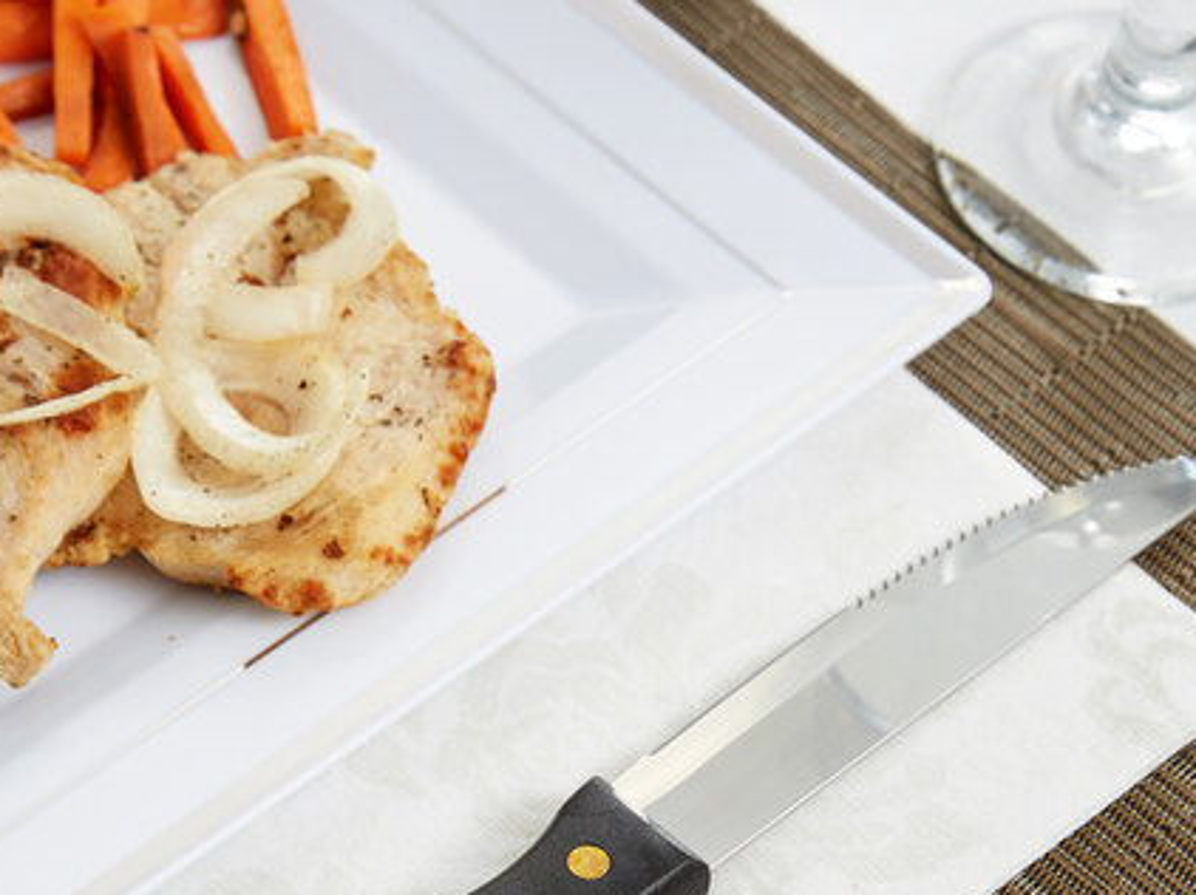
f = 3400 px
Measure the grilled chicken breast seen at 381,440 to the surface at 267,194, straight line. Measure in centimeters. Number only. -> 5.3
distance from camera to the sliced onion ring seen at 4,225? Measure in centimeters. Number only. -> 62.9
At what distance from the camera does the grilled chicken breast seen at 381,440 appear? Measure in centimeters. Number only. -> 63.6
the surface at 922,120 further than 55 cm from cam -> Yes.
